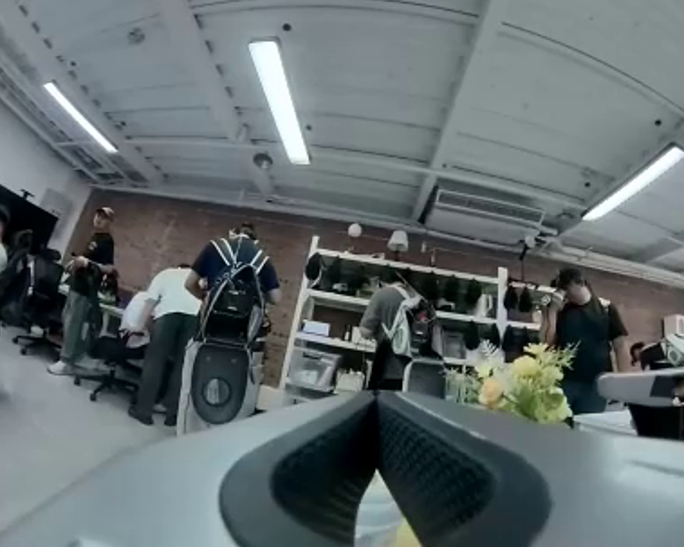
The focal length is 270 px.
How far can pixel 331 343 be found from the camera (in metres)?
2.694

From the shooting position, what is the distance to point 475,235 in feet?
11.281

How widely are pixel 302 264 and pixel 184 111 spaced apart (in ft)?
7.697

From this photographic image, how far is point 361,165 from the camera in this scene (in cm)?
305.2

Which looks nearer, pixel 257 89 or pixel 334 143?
pixel 257 89

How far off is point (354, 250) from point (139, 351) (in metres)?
2.716

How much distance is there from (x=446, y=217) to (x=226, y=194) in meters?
3.180

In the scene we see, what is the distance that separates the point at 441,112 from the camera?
2039mm

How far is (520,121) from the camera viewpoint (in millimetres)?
1851

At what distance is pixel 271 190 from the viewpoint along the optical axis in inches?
150.73

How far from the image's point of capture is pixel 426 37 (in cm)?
143.2

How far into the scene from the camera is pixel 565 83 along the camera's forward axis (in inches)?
53.43

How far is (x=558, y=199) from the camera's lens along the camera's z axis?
2342 millimetres

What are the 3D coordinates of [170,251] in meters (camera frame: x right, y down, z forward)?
(-2.569, -0.303, 3.794)

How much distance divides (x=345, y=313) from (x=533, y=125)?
2.809m

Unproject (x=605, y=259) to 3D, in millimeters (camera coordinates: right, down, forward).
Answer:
(3785, -176, 2879)

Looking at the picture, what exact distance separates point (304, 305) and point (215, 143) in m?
2.122

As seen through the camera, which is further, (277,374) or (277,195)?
(277,195)

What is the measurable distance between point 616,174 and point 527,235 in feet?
4.318

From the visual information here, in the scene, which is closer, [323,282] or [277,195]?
[323,282]

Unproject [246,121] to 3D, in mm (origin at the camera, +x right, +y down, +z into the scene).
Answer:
(-1073, -1633, 2686)

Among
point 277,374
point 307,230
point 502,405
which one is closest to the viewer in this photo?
point 502,405

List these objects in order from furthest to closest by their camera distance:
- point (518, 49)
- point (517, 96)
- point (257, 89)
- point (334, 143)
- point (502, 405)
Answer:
point (334, 143) > point (257, 89) > point (517, 96) > point (518, 49) > point (502, 405)
